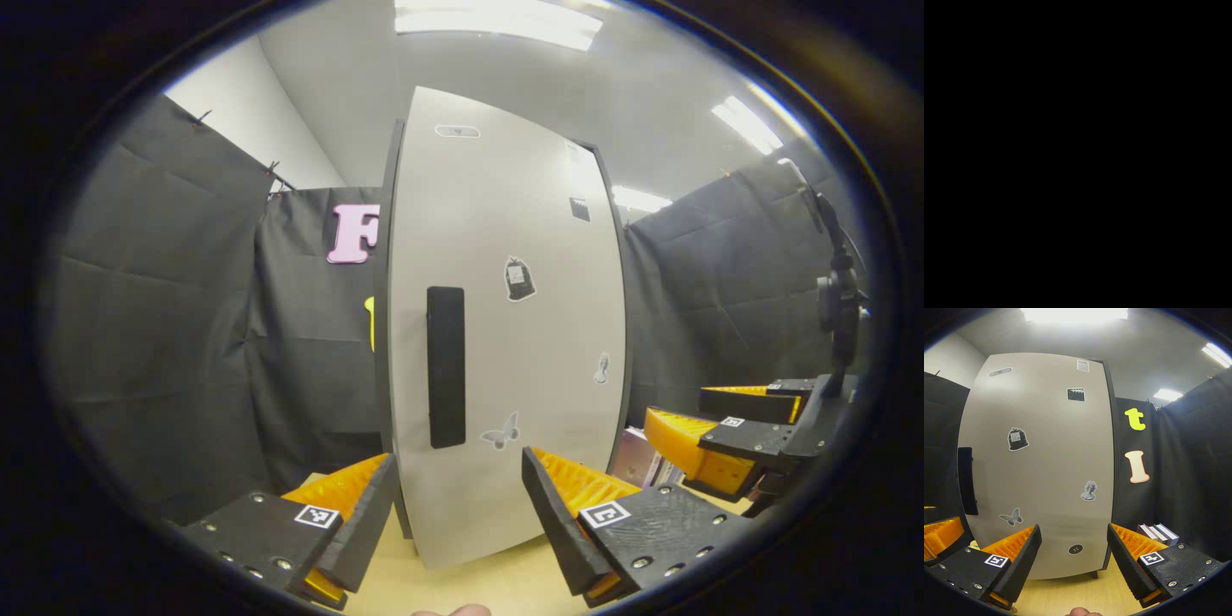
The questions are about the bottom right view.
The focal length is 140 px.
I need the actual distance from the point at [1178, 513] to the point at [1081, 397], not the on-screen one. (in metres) 1.036 m.
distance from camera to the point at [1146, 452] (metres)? 1.040 m.
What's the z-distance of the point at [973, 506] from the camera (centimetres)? 20.5 cm.
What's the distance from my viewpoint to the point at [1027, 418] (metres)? 0.262 m.
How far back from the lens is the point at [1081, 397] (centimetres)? 30.7 cm.
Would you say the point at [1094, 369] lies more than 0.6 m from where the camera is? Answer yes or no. No.
